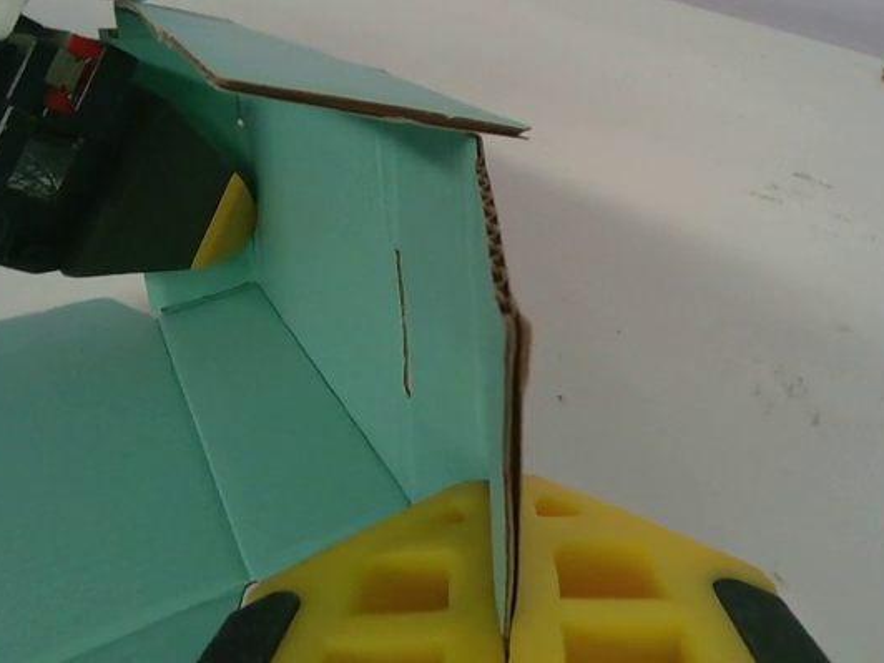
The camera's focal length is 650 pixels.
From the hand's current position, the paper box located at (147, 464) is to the left.
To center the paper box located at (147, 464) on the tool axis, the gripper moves 12.1 centimeters left and 9.1 centimeters down.
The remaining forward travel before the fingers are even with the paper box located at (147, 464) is 10.5 centimeters.
